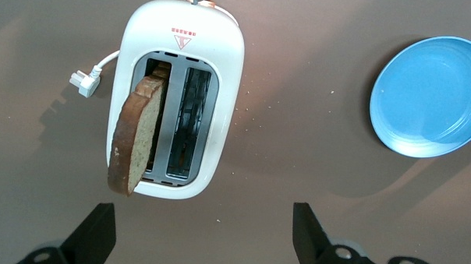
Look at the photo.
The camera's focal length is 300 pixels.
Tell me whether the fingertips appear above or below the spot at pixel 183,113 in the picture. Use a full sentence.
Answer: The fingertips appear below the spot at pixel 183,113 in the picture.
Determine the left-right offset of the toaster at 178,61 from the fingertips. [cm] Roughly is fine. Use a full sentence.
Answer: The lateral move that lines the hand up with the toaster at 178,61 is 4 centimetres left.
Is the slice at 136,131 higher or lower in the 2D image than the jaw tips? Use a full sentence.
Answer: The slice at 136,131 is higher in the 2D image.
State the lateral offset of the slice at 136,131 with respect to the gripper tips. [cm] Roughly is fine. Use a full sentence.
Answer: To line the gripper up with the slice at 136,131, it needs to move 6 centimetres left.
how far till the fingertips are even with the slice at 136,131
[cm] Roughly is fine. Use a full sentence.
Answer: Looking down the gripper's axis, the fingertips are behind the slice at 136,131 by 9 centimetres.
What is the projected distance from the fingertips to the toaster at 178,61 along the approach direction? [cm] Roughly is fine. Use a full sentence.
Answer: Moving straight along its axis, the tool tip reaches the level of the toaster at 178,61 after 15 centimetres.
